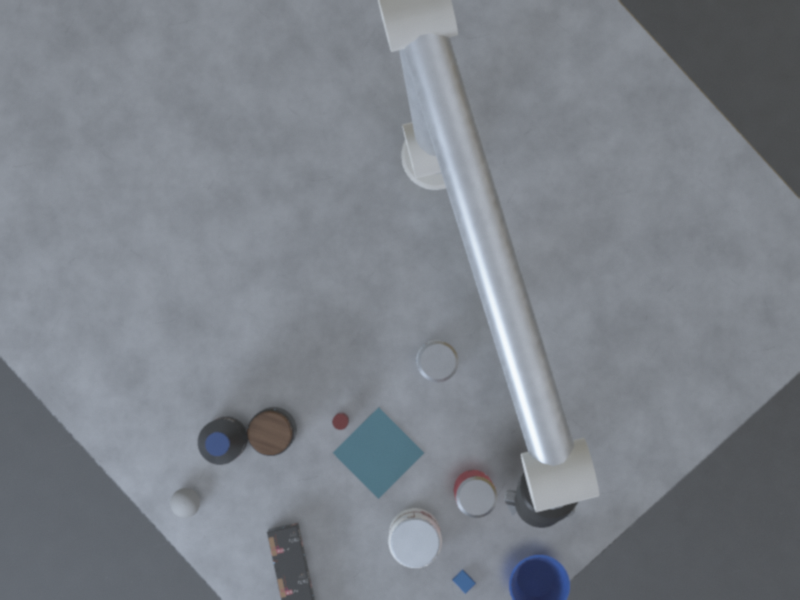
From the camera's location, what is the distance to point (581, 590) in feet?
11.46

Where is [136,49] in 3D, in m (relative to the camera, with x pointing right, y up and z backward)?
(-0.354, 0.336, -2.852)

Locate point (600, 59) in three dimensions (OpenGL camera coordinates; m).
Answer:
(0.269, 0.323, -2.852)

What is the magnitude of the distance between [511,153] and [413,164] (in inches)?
10.32

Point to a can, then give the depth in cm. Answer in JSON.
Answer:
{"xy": [475, 493], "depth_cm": 271.3}

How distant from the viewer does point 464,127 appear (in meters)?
2.32

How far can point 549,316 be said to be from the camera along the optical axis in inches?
112.16

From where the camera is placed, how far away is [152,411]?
2848 mm

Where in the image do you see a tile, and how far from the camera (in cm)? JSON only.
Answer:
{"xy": [378, 452], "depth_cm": 284.4}

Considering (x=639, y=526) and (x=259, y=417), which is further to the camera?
(x=639, y=526)

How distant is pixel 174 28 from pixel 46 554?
1050 millimetres

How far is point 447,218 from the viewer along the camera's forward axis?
9.351ft

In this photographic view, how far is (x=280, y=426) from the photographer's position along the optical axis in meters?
2.75

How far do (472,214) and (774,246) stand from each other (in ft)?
2.16

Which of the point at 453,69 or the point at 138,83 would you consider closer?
the point at 453,69

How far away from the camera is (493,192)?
2.35 meters

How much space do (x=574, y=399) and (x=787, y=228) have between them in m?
0.37

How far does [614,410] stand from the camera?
2.85 meters
